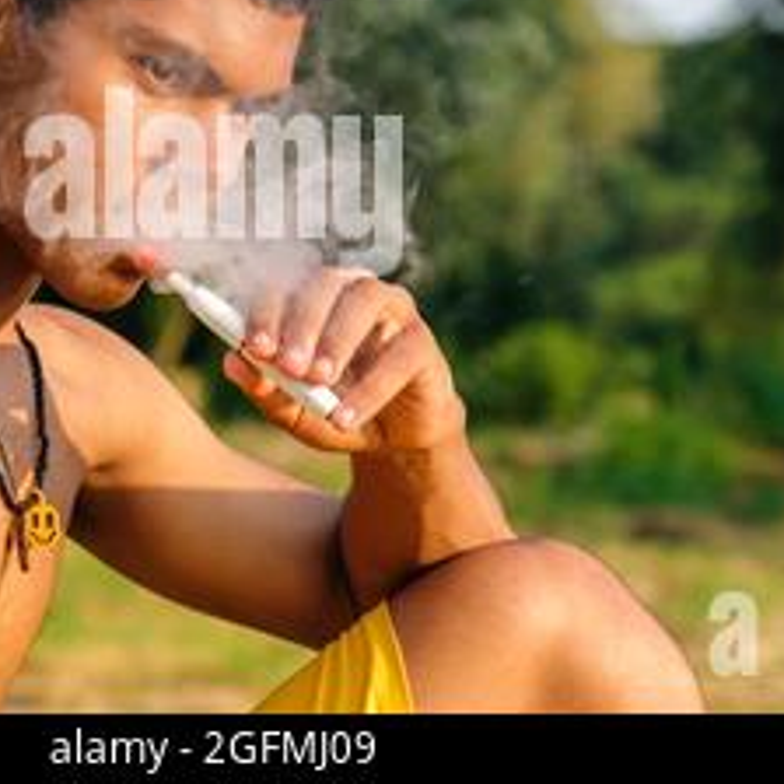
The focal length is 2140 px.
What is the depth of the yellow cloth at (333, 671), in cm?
193.9
